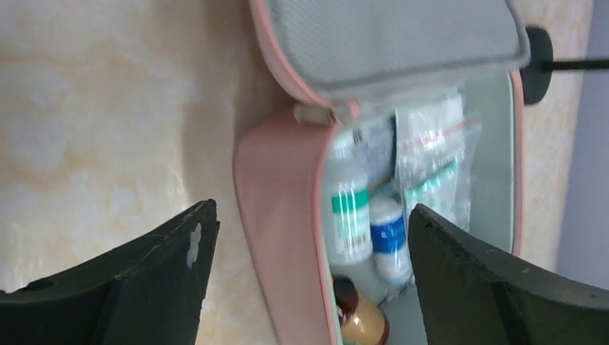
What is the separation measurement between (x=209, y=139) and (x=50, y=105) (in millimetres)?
88

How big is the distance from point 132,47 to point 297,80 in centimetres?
9.3

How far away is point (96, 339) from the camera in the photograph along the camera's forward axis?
0.068 meters

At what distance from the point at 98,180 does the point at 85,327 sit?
16.8 centimetres

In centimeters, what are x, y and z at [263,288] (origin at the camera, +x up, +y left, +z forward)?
(-8.5, 3.1, 29.6)

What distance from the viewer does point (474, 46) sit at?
0.283 m

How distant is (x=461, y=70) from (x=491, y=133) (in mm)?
138

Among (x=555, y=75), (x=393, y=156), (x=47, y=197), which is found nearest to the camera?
(x=47, y=197)

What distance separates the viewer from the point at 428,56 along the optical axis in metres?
0.254

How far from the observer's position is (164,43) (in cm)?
22.4

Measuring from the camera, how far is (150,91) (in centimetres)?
22.3

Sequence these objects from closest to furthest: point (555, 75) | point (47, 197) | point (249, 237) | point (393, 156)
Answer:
point (47, 197) → point (249, 237) → point (393, 156) → point (555, 75)

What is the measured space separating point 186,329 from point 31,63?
15.2 centimetres

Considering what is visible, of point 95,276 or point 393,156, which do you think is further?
point 393,156

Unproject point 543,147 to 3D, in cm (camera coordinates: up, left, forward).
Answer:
(4.1, -39.3, 64.3)

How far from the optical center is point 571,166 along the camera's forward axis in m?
0.761

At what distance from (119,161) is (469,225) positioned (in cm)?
35.7

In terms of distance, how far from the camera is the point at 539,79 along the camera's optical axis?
0.550m

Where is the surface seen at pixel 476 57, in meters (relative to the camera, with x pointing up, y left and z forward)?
(0.083, -0.123, 0.281)

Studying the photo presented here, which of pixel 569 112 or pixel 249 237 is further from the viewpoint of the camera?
pixel 569 112

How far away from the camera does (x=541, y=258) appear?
725 millimetres

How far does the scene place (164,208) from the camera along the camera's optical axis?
24.1 cm

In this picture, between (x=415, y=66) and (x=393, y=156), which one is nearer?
(x=415, y=66)
